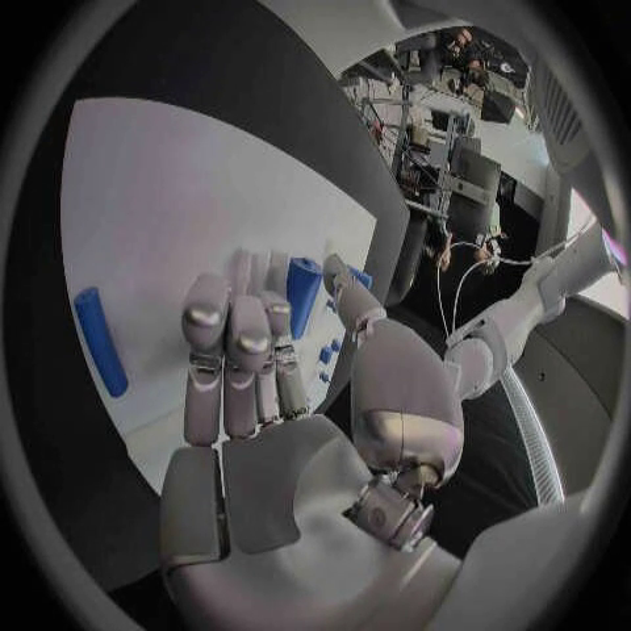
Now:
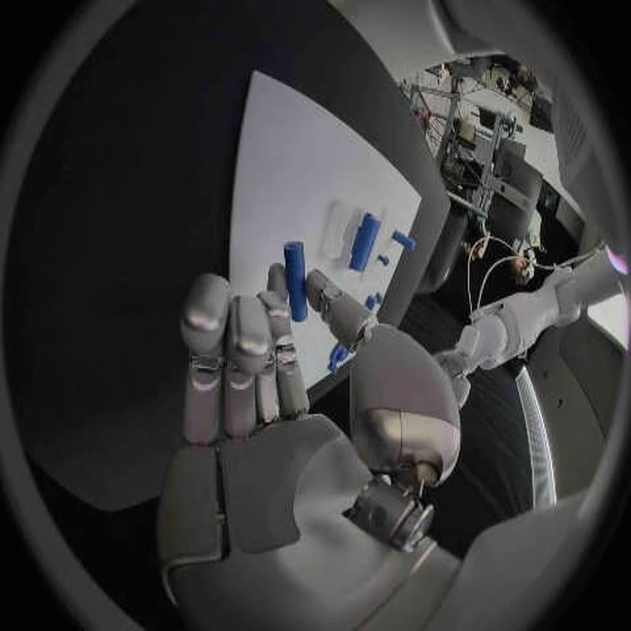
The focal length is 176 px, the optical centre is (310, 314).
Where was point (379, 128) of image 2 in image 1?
[302, 133]
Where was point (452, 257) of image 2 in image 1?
[416, 263]
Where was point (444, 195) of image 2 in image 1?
[403, 204]
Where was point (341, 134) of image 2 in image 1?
[228, 156]
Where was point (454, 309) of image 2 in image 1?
[423, 311]
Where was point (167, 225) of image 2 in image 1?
out of view
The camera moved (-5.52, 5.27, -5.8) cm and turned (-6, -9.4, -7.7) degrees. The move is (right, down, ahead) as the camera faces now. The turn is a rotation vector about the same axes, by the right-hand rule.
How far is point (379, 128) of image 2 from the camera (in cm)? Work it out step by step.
In image 1: (302, 133)
Lens distortion: too large to triangulate
Depth by eye ≈ 15.7 cm
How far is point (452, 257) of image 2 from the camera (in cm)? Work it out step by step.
In image 1: (416, 263)
Lens distortion: too large to triangulate
Depth by eye ≈ 120.8 cm
